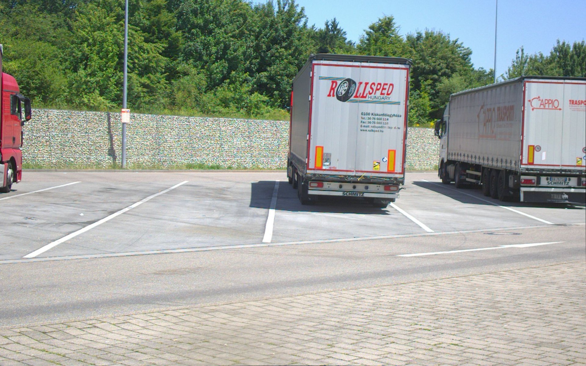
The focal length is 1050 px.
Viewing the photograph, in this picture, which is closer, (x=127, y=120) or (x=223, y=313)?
(x=223, y=313)

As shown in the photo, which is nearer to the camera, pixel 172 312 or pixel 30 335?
pixel 30 335

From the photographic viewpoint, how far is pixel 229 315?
9028 millimetres

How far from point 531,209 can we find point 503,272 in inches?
746

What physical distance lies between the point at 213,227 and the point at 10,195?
340 inches

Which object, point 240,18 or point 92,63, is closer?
point 92,63

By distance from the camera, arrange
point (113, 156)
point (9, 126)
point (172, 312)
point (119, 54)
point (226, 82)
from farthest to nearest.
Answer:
1. point (226, 82)
2. point (119, 54)
3. point (113, 156)
4. point (9, 126)
5. point (172, 312)

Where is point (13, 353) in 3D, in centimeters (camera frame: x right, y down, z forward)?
(-194, 121, 732)

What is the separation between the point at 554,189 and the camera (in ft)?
105

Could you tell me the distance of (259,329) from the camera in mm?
8426

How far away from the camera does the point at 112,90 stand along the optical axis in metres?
51.8

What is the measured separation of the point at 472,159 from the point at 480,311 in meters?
32.5

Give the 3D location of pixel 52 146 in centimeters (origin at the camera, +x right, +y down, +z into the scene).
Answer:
(-1045, -143, 4578)

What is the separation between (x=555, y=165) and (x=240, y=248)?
661 inches

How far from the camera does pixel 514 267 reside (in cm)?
1464

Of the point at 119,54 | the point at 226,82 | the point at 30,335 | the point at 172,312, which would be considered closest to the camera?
the point at 30,335

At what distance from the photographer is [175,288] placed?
11826mm

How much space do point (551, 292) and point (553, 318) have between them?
1.82m

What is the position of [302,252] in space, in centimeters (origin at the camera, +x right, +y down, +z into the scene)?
(18, 118, 1713)

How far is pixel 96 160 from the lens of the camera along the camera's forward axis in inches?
1863

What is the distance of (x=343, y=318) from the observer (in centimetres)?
919

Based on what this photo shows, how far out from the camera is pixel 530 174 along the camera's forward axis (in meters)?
32.0

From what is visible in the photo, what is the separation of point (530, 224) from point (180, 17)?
34.5 metres
